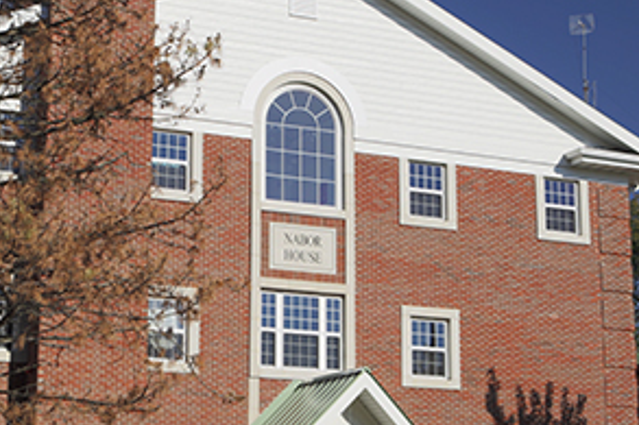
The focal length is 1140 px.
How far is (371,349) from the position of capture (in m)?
24.8

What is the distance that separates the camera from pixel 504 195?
27182mm

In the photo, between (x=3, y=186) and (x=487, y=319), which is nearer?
(x=3, y=186)

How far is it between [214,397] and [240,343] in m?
1.29

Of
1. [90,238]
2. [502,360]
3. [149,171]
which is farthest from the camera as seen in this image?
[502,360]

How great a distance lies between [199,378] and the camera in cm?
2292

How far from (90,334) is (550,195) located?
596 inches

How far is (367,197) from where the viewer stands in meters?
25.6

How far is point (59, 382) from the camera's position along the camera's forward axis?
68.4 ft

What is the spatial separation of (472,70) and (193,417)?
35.5 ft

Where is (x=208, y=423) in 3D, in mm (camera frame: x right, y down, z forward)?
(-2224, 4256, 22718)

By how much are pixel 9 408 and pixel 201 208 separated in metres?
4.32

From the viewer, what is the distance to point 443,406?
25.2 m

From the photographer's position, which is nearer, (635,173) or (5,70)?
(5,70)

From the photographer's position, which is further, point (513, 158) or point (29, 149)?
point (513, 158)

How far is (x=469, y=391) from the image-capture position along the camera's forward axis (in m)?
25.7

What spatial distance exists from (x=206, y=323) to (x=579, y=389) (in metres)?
9.19

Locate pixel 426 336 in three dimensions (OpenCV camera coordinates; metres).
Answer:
(2.35, 2.77, 25.66)

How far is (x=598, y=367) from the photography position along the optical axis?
2733cm

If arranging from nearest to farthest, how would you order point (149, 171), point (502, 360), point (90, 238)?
point (90, 238) < point (149, 171) < point (502, 360)

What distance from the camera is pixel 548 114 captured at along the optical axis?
28155 mm

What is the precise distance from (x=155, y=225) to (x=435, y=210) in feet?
37.0

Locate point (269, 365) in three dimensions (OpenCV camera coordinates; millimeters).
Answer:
(-1043, 3191, 23783)
